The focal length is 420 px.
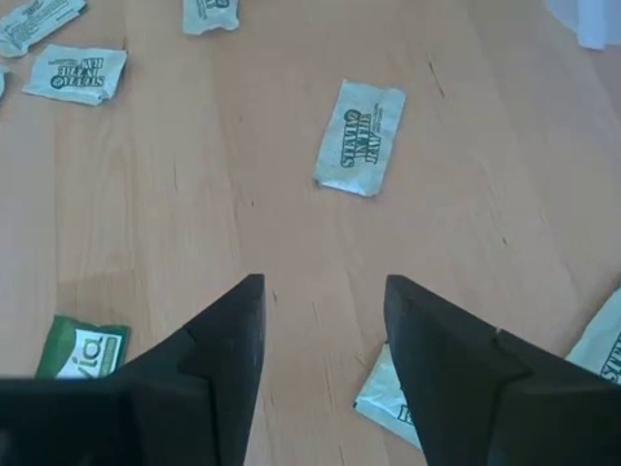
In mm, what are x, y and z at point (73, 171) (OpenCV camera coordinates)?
(-128, -33, 215)

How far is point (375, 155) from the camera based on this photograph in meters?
0.21

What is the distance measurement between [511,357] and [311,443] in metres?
0.13

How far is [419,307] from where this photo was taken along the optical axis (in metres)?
0.09

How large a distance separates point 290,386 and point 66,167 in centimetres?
16.4

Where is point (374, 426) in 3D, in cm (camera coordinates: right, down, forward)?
(2.6, 8.0, 17.5)

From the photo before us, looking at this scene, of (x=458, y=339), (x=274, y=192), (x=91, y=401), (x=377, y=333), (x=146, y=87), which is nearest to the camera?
(x=91, y=401)

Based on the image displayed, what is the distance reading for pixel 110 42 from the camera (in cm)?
23.8

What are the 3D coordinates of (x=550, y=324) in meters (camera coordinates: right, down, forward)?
(0.101, 0.038, 0.184)

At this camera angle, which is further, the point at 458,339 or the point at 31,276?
the point at 31,276

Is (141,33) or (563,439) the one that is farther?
(141,33)

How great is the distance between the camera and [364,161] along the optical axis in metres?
0.21

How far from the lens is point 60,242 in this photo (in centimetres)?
20.4

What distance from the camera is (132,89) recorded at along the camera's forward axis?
22.8cm

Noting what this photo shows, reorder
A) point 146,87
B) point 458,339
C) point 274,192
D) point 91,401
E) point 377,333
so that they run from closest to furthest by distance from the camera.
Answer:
point 91,401
point 458,339
point 377,333
point 274,192
point 146,87

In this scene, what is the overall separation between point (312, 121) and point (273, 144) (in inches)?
0.93

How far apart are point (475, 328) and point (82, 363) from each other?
17.7cm

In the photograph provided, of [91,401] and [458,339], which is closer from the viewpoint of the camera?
[91,401]

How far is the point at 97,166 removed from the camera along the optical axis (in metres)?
0.21

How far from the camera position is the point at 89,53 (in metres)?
0.24

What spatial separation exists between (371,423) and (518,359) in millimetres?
125

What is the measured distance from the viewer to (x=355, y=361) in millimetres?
182

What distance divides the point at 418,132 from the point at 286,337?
0.388 ft
